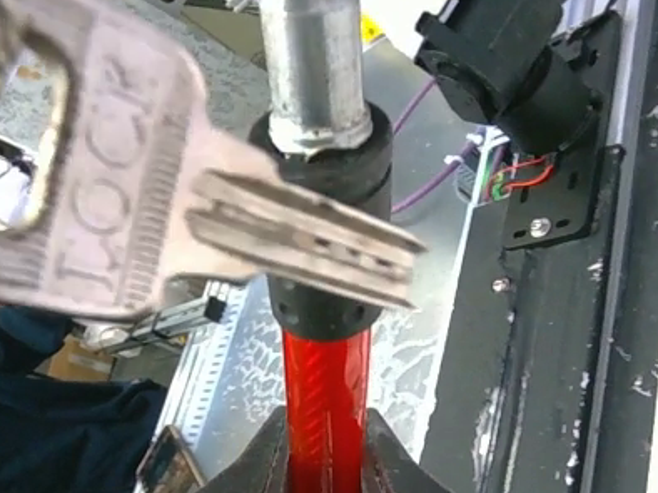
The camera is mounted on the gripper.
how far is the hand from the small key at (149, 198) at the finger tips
Approximately 9.0 cm.
